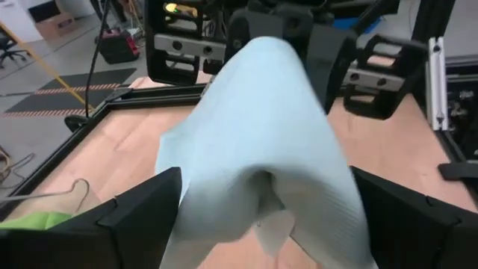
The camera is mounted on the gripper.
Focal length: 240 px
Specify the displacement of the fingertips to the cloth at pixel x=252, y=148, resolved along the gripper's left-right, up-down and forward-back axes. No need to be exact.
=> Travel 0 inches left, 1 inch up and 1 inch back.
